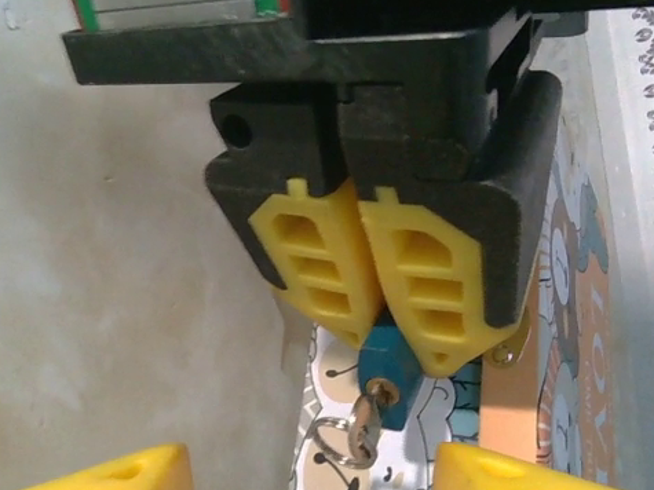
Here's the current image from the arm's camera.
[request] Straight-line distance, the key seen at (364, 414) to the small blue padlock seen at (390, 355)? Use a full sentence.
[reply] Measured point to point, the key seen at (364, 414) and the small blue padlock seen at (390, 355) are 0.014 metres apart.
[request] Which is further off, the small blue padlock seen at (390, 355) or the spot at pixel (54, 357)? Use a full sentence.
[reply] Measured from the camera, the farther of the small blue padlock seen at (390, 355) and the spot at pixel (54, 357) is the spot at pixel (54, 357).
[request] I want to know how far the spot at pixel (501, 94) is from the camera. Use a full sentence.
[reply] The camera is separated from the spot at pixel (501, 94) by 0.092 metres.
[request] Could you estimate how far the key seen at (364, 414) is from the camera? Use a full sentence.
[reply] The distance from the camera to the key seen at (364, 414) comes out to 0.116 metres.
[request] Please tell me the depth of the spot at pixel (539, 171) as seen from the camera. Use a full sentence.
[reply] In this image, the depth of the spot at pixel (539, 171) is roughly 0.087 metres.
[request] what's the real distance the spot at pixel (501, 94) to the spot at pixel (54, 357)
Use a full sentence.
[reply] The spot at pixel (54, 357) lies at a distance from the spot at pixel (501, 94) of about 0.122 metres.
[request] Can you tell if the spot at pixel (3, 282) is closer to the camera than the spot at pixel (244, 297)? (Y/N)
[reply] Y
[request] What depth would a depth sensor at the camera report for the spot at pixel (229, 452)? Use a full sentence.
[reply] The range from the camera to the spot at pixel (229, 452) is 0.171 metres.
